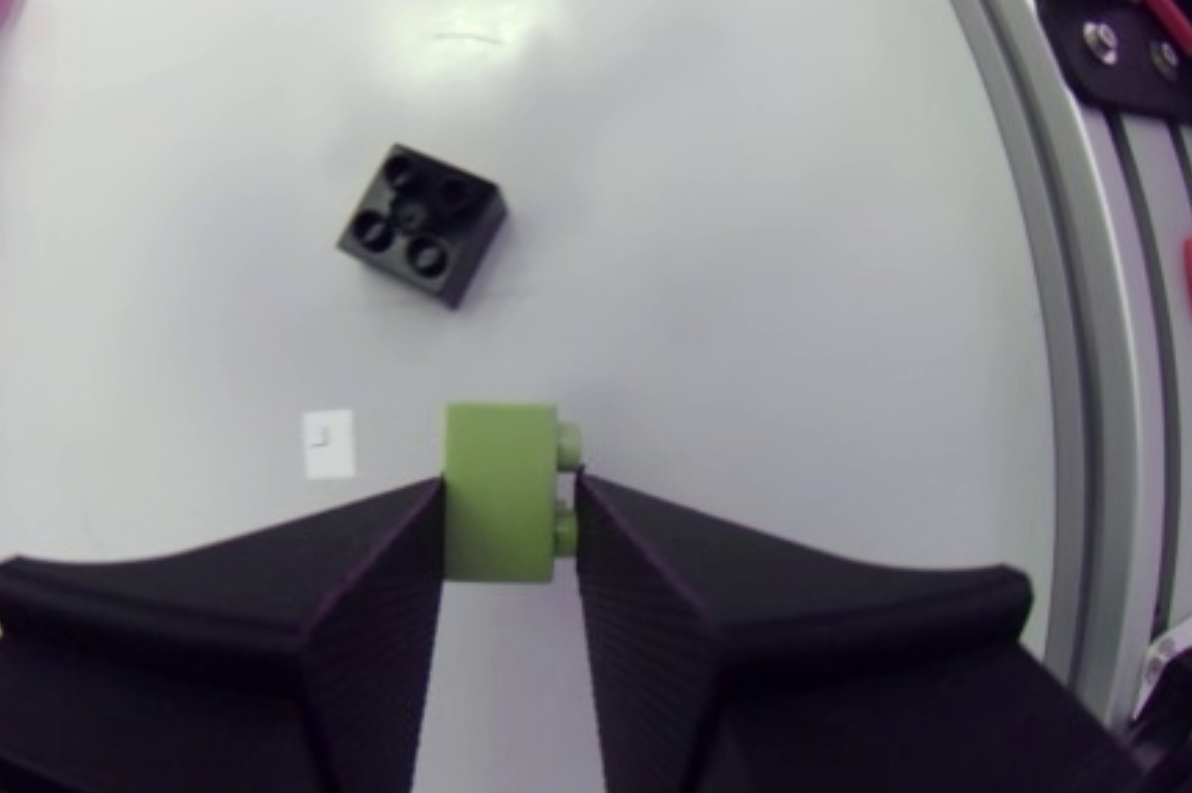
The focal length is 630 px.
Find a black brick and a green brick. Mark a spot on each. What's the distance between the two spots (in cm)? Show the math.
Black brick: at (419, 225), depth ≈ 15.3 cm
Green brick: at (500, 472), depth ≈ 10.5 cm
Offset across the image ≈ 5.4 cm
Depth offset = 15.3 - 10.5 = 4.8 cm
Straight-line distance = sqrt(offset across the image^2 + depth offset^2) = sqrt(5.4^2 + 4.8^2) = 7.2 cm
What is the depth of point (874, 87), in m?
0.162
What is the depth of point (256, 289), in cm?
17.6
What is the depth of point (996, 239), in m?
0.150
